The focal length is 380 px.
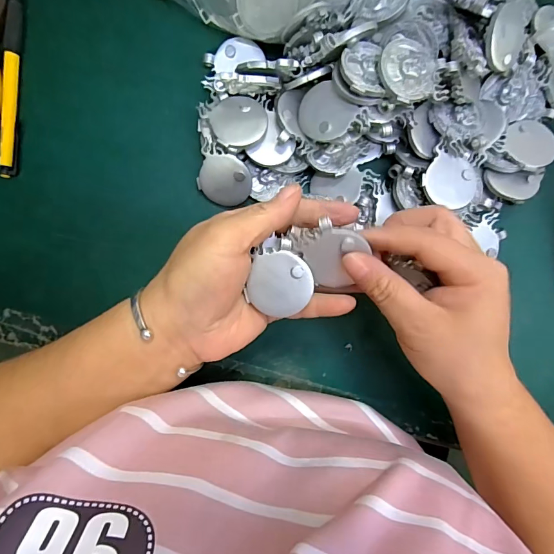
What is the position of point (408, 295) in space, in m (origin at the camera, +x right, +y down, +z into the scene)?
(0.072, 0.010, 0.208)

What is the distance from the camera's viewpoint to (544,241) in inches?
12.30

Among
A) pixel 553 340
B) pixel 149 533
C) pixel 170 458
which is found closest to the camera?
pixel 149 533

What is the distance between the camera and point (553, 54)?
279 mm

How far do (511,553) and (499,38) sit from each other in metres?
0.30

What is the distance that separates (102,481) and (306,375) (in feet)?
0.56

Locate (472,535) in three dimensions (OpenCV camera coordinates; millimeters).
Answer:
(96, 127, 185)

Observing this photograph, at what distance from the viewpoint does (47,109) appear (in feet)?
0.93

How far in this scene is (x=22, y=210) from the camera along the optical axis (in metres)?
0.28

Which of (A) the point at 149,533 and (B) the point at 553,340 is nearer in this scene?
(A) the point at 149,533

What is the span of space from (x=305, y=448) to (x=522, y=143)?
26.7 cm

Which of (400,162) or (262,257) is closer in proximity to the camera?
(262,257)

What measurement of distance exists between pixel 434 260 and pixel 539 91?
0.614ft

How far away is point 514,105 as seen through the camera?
11.22 inches

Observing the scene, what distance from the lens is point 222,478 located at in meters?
0.18

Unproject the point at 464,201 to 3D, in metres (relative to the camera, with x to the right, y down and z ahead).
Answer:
(0.137, -0.055, 0.276)

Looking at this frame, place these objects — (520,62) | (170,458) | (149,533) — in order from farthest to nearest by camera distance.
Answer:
(520,62) → (170,458) → (149,533)

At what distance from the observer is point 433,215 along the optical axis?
0.743 feet

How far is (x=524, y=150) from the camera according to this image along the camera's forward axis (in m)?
0.28

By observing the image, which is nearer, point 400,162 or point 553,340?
point 400,162

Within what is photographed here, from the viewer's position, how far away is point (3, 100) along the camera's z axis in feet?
0.90

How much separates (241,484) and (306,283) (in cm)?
11.0

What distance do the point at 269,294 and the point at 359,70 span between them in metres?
0.15
